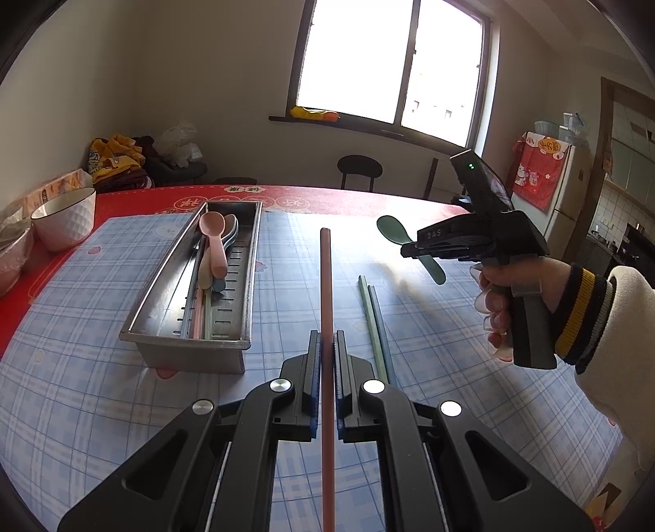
Input: How far does the spot at pixel (271,145) lie from the point of view of this shot (inches)?
Output: 45.8 in
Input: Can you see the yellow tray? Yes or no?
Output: No
Input: Can the camera see the perforated steel tray right now? Yes or no?
Output: Yes
